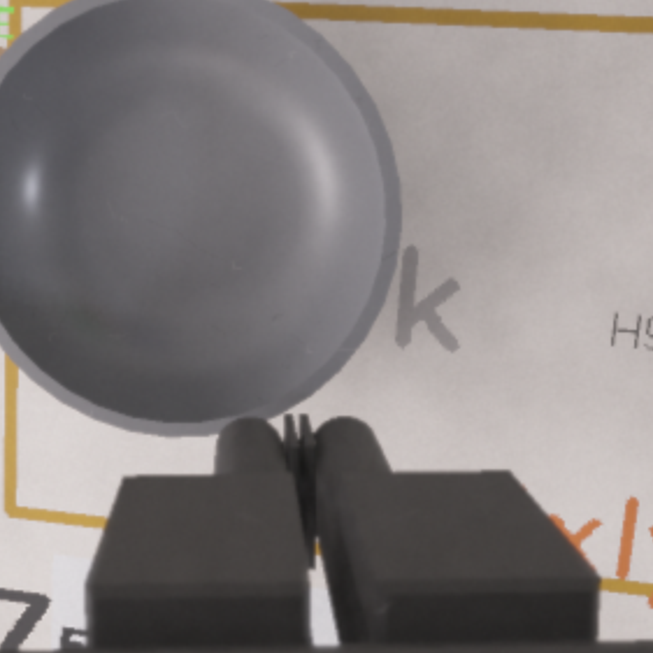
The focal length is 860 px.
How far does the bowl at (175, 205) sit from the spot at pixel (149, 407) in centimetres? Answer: 4.2 centimeters
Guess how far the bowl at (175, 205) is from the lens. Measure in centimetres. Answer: 17.8 centimeters
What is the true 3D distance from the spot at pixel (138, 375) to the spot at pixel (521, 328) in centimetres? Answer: 8.0 centimeters
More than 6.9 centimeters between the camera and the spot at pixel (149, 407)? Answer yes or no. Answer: yes
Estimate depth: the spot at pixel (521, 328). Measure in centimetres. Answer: 18.4 centimeters
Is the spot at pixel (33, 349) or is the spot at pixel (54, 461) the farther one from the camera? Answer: the spot at pixel (54, 461)
